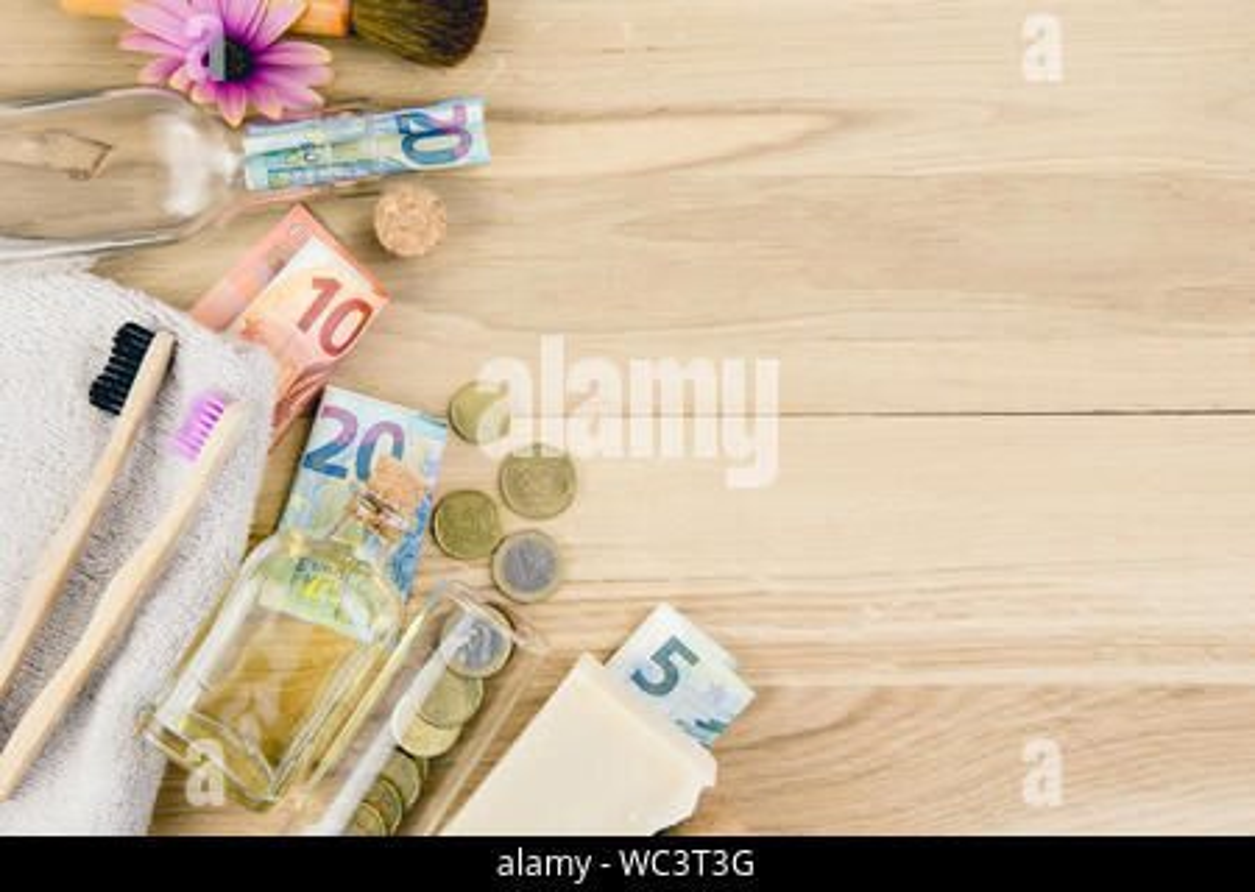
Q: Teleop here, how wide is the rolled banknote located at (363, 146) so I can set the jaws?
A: The true width of the rolled banknote located at (363, 146) is 2.0 cm.
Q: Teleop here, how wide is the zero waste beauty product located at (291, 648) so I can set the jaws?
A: The true width of the zero waste beauty product located at (291, 648) is 5.0 cm.
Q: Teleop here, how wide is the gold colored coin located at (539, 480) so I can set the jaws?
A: The true width of the gold colored coin located at (539, 480) is 2.4 cm.
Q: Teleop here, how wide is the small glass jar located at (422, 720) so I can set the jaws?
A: The true width of the small glass jar located at (422, 720) is 4.1 cm.
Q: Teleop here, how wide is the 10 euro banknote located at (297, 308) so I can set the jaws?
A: The true width of the 10 euro banknote located at (297, 308) is 7.4 cm.
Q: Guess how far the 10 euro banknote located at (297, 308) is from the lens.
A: The distance from the camera to the 10 euro banknote located at (297, 308) is 56.2 cm.
